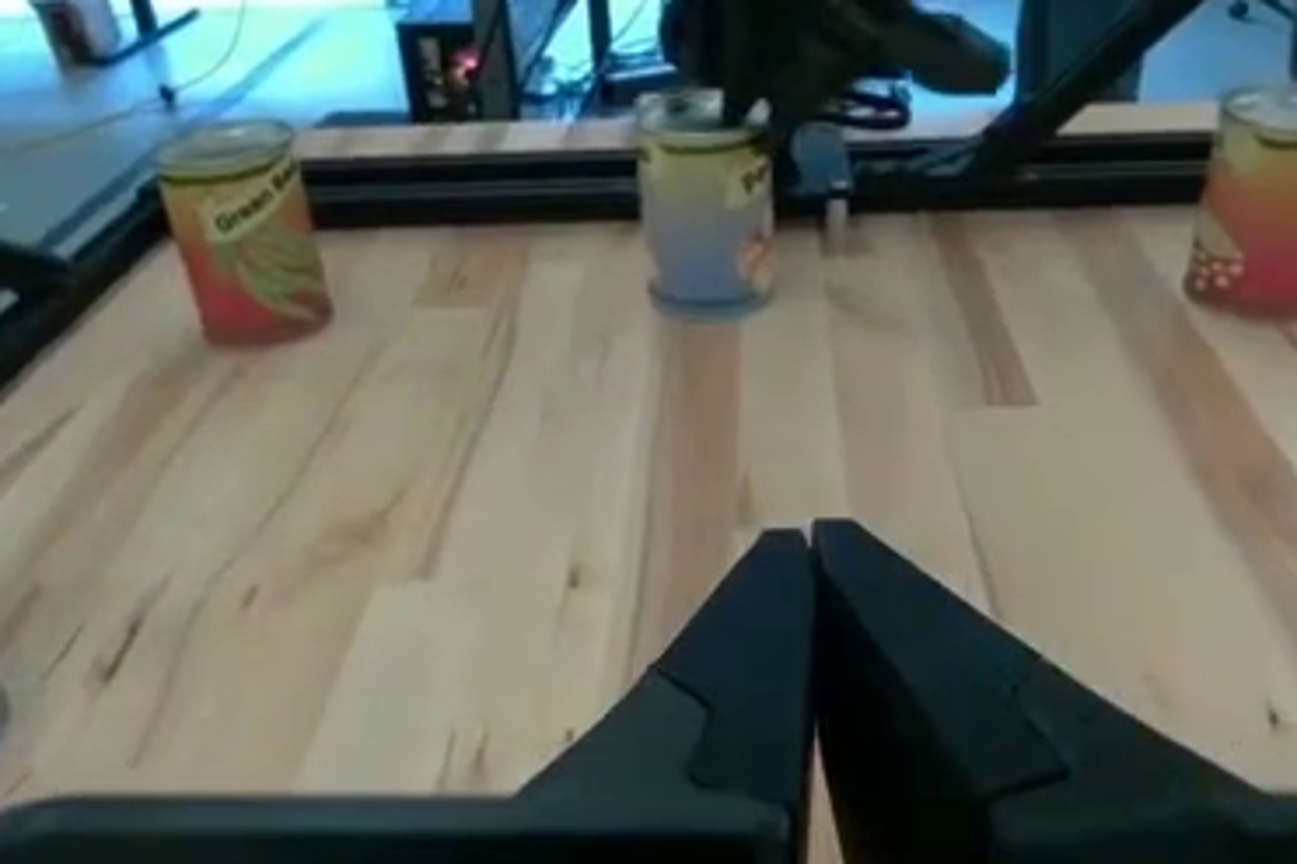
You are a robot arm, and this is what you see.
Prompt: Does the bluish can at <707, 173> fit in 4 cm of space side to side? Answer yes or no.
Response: No

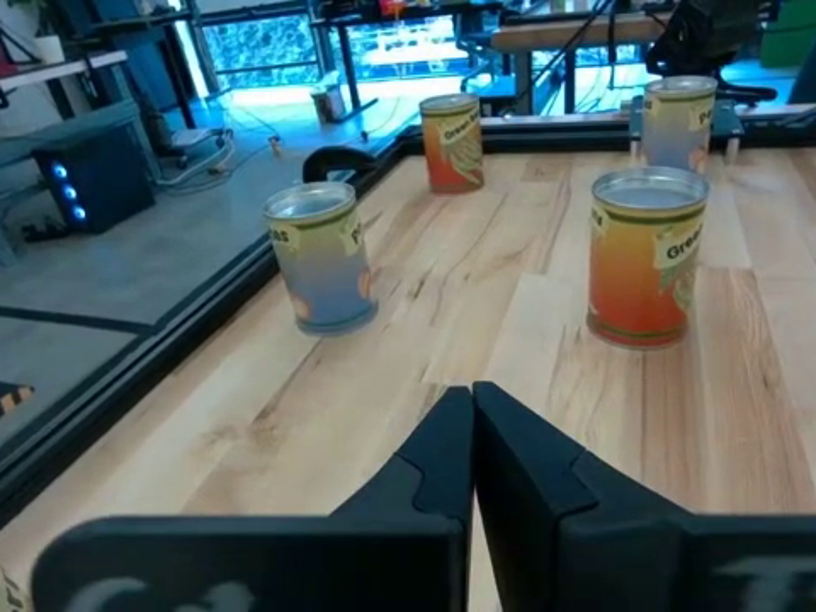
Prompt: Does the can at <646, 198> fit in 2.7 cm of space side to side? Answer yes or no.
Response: No

